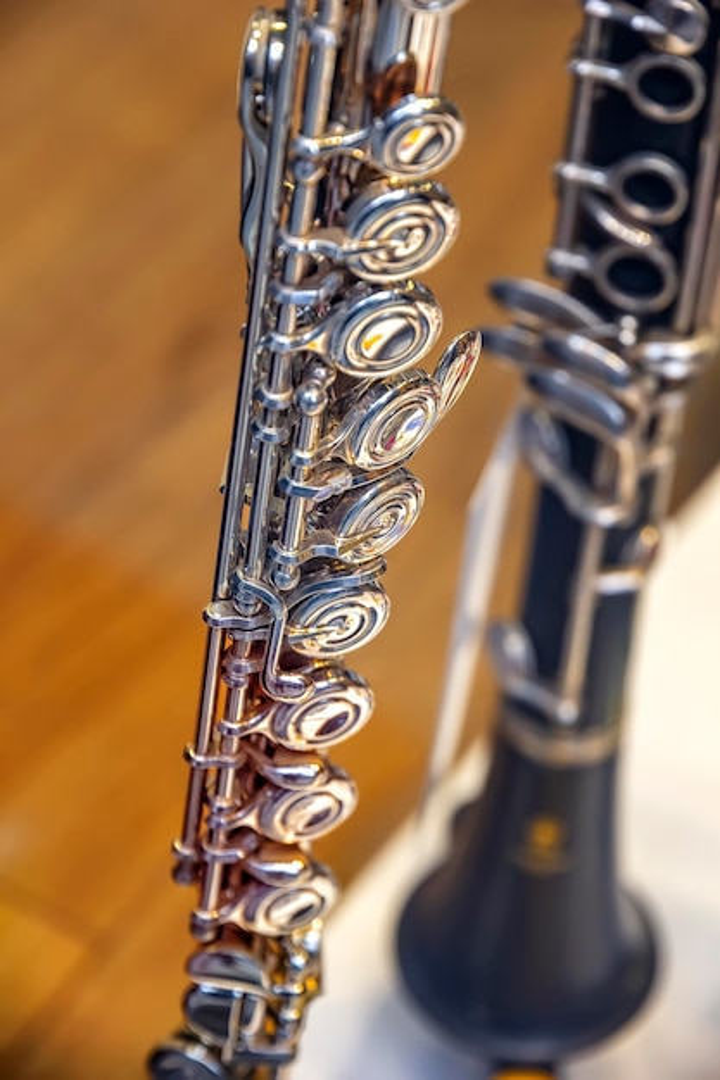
<question>Find the true width of the clarinet bell.</question>
<answer>Approximately 7 cm.</answer>
<question>Tell me the distance from the camera to the clarinet bell.</question>
<answer>I'd estimate 73 cm.</answer>
